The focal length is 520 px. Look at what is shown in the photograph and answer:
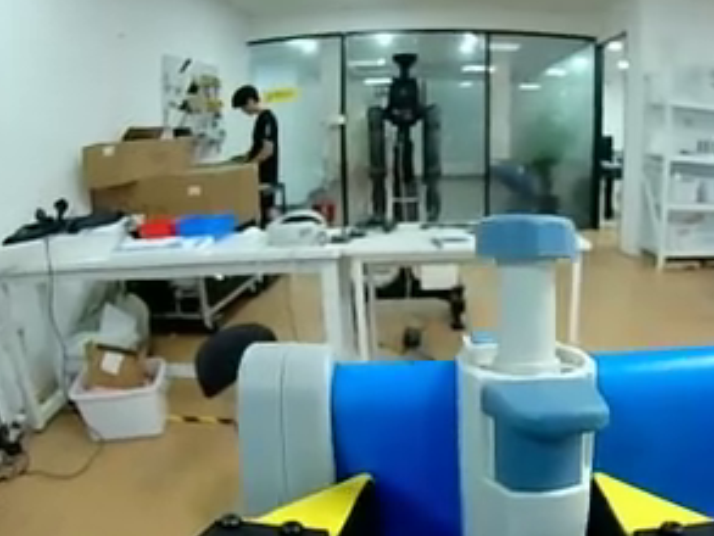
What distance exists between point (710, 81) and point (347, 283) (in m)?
3.854

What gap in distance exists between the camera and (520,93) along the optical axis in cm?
528.3

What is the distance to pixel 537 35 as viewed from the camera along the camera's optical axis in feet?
16.630

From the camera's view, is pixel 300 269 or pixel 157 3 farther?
pixel 157 3

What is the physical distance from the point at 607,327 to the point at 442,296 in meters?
0.999

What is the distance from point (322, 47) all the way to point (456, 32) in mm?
1491

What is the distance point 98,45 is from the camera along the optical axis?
284.1 centimetres

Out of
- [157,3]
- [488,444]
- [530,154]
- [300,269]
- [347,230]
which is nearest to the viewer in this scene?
[488,444]

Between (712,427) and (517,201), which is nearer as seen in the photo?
(712,427)

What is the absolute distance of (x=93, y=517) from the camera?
4.807 ft

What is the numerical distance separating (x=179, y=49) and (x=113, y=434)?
323.2cm

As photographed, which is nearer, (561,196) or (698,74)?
(698,74)

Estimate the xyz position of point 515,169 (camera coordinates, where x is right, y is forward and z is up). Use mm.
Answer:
(1735, 5515, 1117)

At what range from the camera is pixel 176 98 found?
3.977m

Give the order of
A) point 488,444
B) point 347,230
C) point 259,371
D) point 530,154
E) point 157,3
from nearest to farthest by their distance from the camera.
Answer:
point 488,444
point 259,371
point 347,230
point 157,3
point 530,154

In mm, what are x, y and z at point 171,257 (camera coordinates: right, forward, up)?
(-619, 1643, 39)

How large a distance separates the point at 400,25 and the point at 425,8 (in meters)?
0.326

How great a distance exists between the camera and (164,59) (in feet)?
12.264

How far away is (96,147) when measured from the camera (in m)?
2.646

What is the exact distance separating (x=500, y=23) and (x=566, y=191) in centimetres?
206.4

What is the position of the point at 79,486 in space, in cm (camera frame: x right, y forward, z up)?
(-109.3, 162.6, -77.4)

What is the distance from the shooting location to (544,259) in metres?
0.085

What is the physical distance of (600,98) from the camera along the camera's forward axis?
509.0 centimetres
